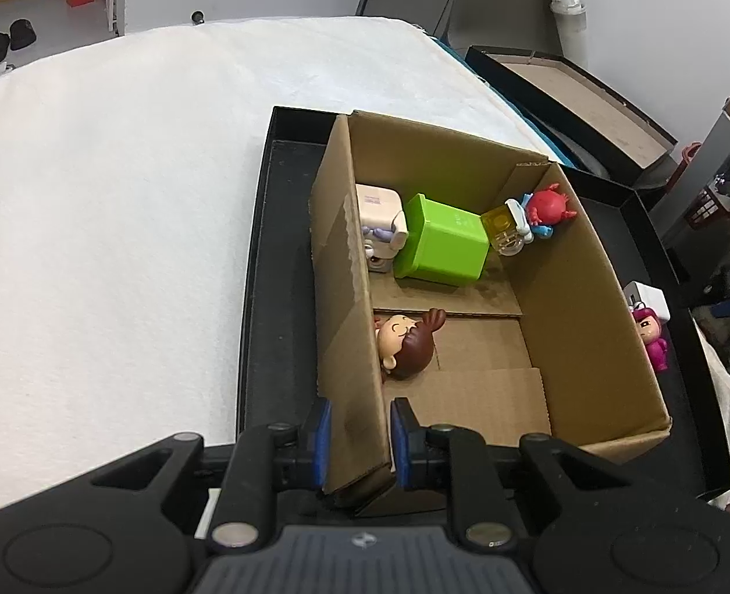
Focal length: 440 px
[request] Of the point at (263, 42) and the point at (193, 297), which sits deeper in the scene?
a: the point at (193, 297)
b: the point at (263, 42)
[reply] b
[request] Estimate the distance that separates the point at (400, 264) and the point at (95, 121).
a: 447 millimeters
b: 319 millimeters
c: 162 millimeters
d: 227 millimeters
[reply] b
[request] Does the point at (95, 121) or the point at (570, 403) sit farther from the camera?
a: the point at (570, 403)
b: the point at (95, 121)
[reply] b
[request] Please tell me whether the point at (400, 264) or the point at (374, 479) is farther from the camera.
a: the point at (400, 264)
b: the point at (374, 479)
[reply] a
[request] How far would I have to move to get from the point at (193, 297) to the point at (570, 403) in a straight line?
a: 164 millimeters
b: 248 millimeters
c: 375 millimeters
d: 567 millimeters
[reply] b
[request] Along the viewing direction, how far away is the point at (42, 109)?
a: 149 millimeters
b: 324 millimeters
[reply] b
